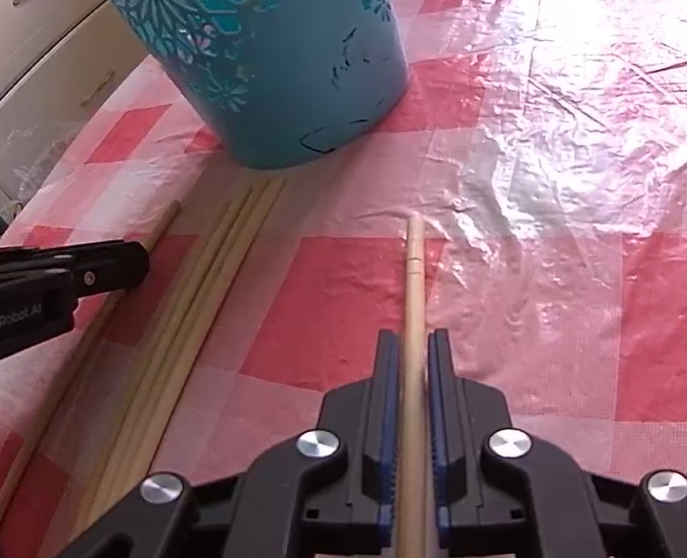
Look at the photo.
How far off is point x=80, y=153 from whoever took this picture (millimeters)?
329 millimeters
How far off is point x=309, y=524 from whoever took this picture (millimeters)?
69 millimeters
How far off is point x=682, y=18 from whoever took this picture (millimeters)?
173 millimeters
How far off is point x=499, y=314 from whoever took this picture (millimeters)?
132 millimeters
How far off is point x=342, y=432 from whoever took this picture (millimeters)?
89 millimeters
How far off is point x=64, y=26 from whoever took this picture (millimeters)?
1042 millimeters
